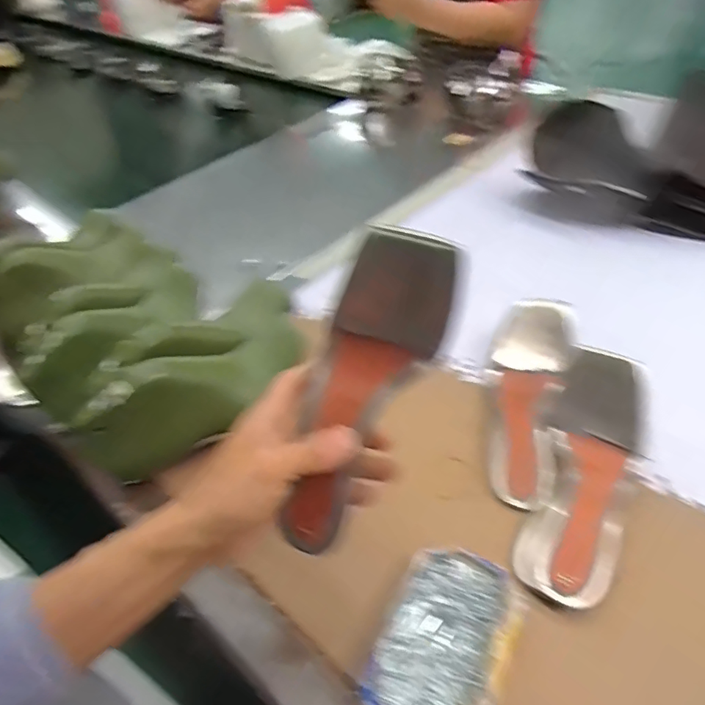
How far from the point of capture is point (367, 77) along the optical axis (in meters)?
1.12

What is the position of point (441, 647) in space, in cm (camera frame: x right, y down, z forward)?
(6.2, 20.4, 35.3)

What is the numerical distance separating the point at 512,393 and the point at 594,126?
0.41 metres

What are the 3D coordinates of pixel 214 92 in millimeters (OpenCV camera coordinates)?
(-332, -625, 1325)

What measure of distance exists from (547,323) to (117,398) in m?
0.41

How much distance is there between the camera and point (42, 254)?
62.6 centimetres

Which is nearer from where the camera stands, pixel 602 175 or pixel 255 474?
pixel 255 474

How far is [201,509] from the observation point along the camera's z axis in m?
0.29

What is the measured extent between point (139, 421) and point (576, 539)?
0.36 meters

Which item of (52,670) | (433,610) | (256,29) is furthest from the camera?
(256,29)

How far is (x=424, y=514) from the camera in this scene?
1.443ft

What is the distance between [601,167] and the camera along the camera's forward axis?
71.1 centimetres

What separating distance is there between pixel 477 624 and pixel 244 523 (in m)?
0.19

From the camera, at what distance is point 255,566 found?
405 millimetres

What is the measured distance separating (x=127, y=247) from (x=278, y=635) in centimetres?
49.8

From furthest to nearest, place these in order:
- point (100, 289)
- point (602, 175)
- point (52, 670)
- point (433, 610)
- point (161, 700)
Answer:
point (161, 700), point (602, 175), point (100, 289), point (433, 610), point (52, 670)

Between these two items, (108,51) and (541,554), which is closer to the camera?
(541,554)

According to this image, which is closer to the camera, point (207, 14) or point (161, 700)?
point (161, 700)

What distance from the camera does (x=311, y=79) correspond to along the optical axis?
143.7cm

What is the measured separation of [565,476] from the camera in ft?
1.42

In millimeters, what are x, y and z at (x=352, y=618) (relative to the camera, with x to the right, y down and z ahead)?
(0, 195, 376)

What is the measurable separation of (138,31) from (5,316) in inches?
69.45

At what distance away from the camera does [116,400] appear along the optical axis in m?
0.44
